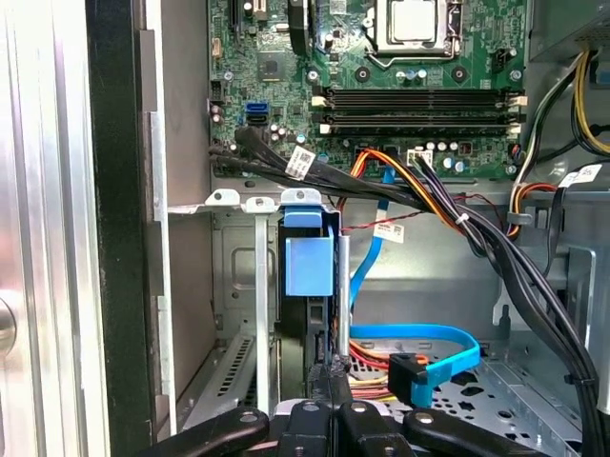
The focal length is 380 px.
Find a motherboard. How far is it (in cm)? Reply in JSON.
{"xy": [405, 78], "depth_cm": 29.0}
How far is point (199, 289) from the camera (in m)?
0.283
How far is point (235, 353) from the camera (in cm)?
28.5
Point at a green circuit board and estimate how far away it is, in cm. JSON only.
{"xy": [492, 23], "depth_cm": 28.6}
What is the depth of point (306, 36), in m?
0.241
